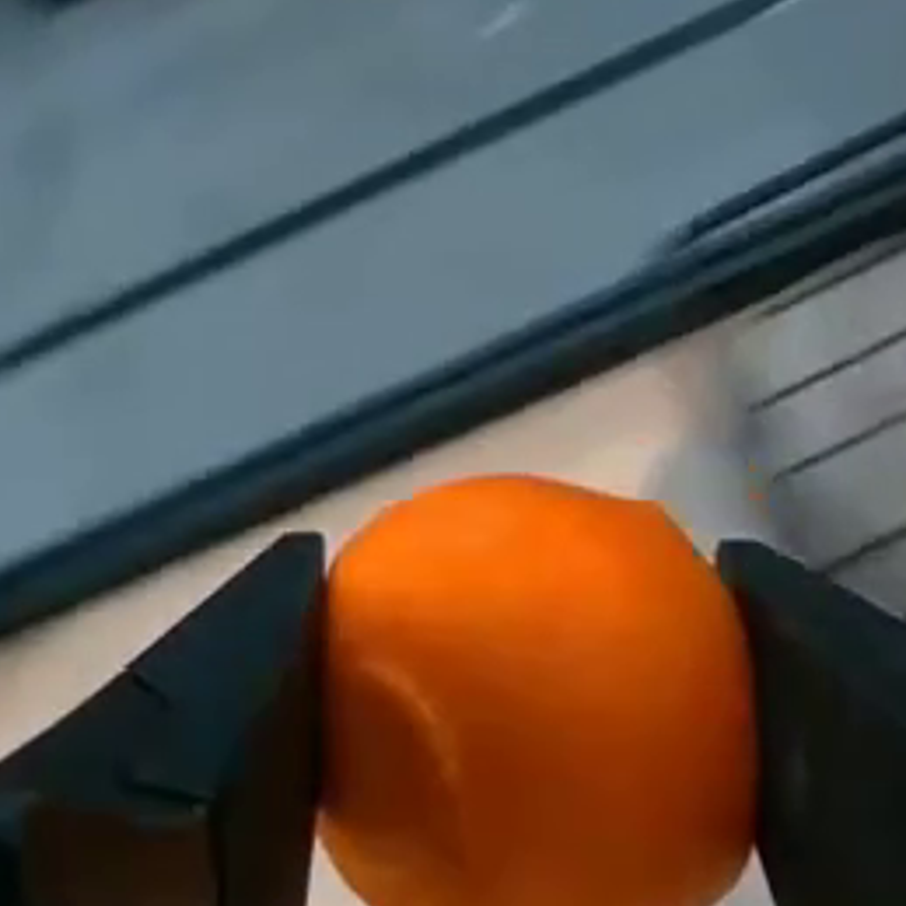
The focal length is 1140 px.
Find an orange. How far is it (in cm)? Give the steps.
Location: (540, 687)
Edge pixels: (326, 721), (753, 735)
Apparent size = √((753 − 326)² + (735 − 721)²) = 427 px
True size ≈ 3.4 cm
Depth = focal length × true size ÷ apparent size = 1140 × 3.4 ÷ 427 = 9.1 cm
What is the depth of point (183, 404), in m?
1.646
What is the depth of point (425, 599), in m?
0.088
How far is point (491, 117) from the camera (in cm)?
189.5
